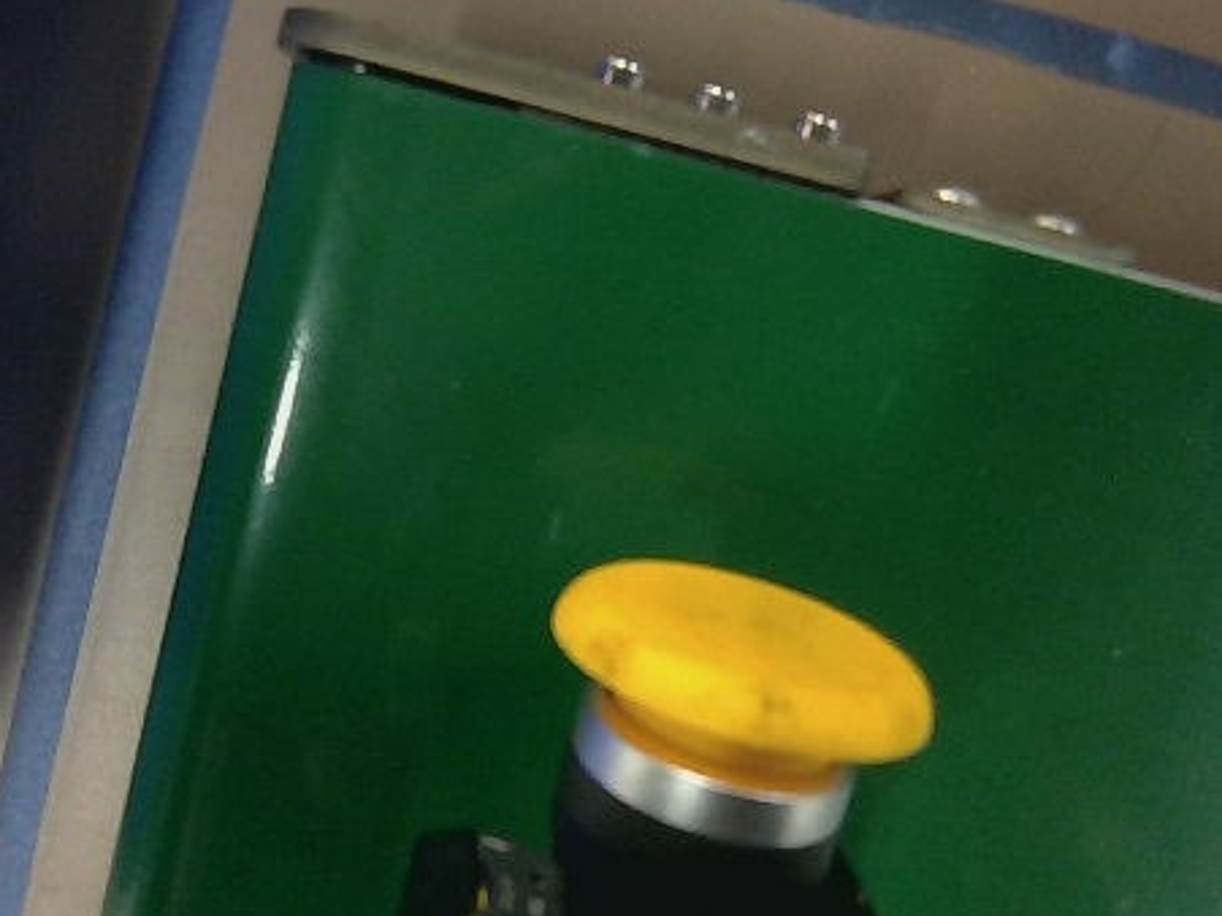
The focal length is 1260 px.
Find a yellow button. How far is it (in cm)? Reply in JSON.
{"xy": [751, 684], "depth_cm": 13.5}
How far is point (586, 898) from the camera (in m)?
0.138
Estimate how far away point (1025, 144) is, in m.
0.239
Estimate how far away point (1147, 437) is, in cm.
17.8
